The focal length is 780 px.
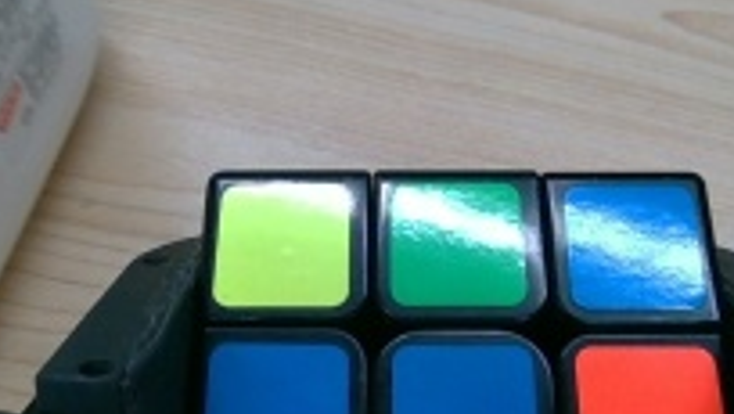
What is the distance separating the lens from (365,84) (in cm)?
18.9

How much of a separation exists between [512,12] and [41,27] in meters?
0.111

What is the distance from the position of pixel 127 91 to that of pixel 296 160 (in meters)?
0.045

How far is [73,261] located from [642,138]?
13.0 centimetres

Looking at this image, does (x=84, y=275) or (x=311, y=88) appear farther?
(x=311, y=88)

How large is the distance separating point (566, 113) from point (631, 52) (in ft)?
0.084

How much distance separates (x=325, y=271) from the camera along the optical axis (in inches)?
3.51

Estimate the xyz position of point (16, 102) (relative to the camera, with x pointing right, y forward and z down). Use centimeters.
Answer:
(-6.1, 14.0, -1.8)

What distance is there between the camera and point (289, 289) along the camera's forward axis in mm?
88

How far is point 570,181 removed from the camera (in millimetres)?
94

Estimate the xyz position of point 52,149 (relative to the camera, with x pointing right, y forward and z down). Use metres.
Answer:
(-0.062, 0.157, -0.011)

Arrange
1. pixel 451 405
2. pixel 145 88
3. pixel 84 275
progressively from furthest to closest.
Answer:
pixel 145 88 → pixel 84 275 → pixel 451 405

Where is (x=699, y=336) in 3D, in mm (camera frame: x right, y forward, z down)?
(37, 85, 14)

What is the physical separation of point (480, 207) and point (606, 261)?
16 mm

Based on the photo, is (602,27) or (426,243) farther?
(602,27)

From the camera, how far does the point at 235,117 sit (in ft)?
0.605

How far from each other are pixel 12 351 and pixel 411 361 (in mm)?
107

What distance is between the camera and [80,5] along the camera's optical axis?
15.8 centimetres

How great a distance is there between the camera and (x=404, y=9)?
0.200m

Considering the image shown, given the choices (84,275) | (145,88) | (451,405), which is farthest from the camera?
(145,88)

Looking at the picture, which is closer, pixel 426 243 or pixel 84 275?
pixel 426 243

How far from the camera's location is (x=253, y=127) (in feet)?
0.600

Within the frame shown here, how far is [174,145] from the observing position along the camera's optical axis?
181 mm
